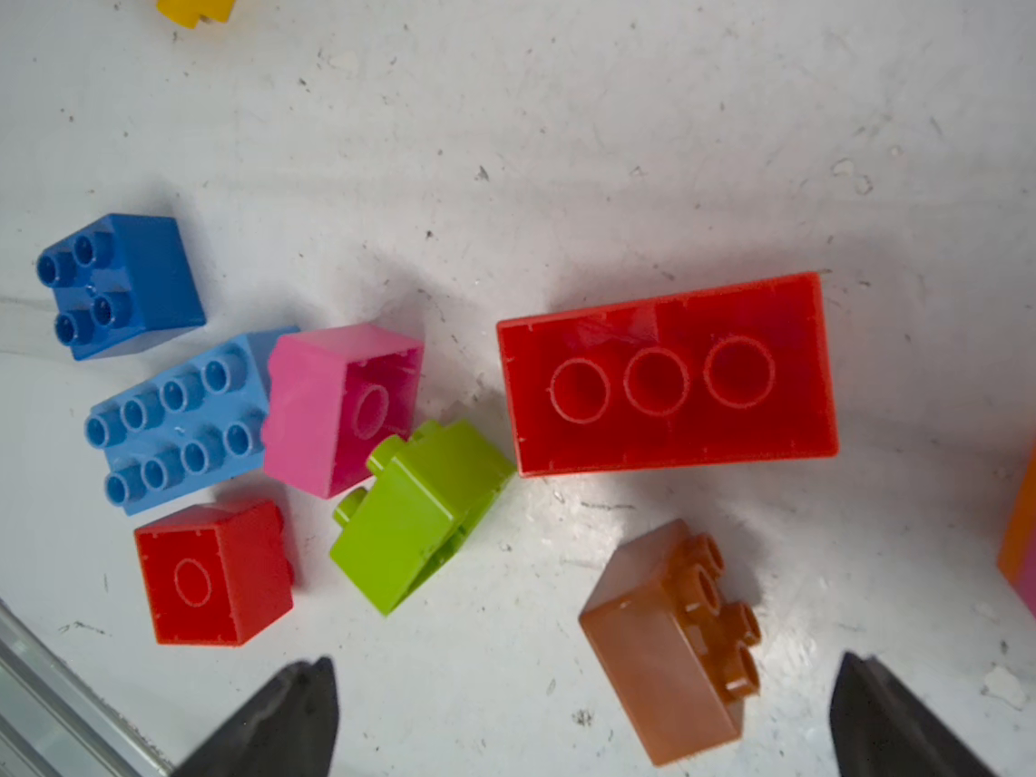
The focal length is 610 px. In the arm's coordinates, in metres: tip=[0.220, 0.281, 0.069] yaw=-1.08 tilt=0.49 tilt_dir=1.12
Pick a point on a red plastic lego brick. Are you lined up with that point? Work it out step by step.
Red plastic lego brick: pixel (681, 380)
Spot straight below the gripper: (623, 621)
Offset right in the picture ~ 0.009 m
Offset up in the picture ~ 0.043 m
Picture right, in the arm's axes = (cos(yaw), sin(yaw)) = (cos(-1.08), sin(-1.08)) = (0.471, -0.882)
Picture up, in the arm's axes = (-sin(yaw), cos(yaw)) = (0.882, 0.471)
Move = offset right * picture right + offset up * picture up = 0.009 * (0.471, -0.882) + 0.043 * (0.882, 0.471) = (0.042, 0.012) m
Target = tip + move = (0.220, 0.281) + (0.042, 0.012) = (0.262, 0.293) m
Length of the move = sqrt(0.042**2 + 0.012**2) = 0.044 m
Lined up (within 0.02 m)? 0.044 >= 0.02, so no
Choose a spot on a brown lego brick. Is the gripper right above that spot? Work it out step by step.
Brown lego brick: pixel (675, 640)
Spot straight below the gripper: (623, 621)
Offset right in the picture ~ 0.010 m
Offset up in the picture ~ -0.002 m
Picture right, in the arm's axes = (cos(yaw), sin(yaw)) = (cos(-1.08), sin(-1.08)) = (0.471, -0.882)
Picture up, in the arm's axes = (-sin(yaw), cos(yaw)) = (0.882, 0.471)
Move = offset right * picture right + offset up * picture up = 0.010 * (0.471, -0.882) + (-0.002) * (0.882, 0.471) = (0.003, -0.010) m
Target = tip + move = (0.220, 0.281) + (0.003, -0.010) = (0.223, 0.271) m
Length of the move = sqrt(0.003**2 + (-0.010)**2) = 0.010 m
Lined up (within 0.02 m)? 0.010 < 0.02, so yes
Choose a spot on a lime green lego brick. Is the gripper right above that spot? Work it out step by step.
Lime green lego brick: pixel (409, 523)
Spot straight below the gripper: (623, 621)
Offset right in the picture ~ -0.046 m
Offset up in the picture ~ 0.013 m
Picture right, in the arm's axes = (cos(yaw), sin(yaw)) = (cos(-1.08), sin(-1.08)) = (0.471, -0.882)
Picture up, in the arm's axes = (-sin(yaw), cos(yaw)) = (0.882, 0.471)
Move = offset right * picture right + offset up * picture up = -0.046 * (0.471, -0.882) + 0.013 * (0.882, 0.471) = (-0.010, 0.047) m
Target = tip + move = (0.220, 0.281) + (-0.010, 0.047) = (0.210, 0.328) m
Length of the move = sqrt((-0.010)**2 + 0.047**2) = 0.048 m
Lined up (within 0.02 m)? 0.048 >= 0.02, so no
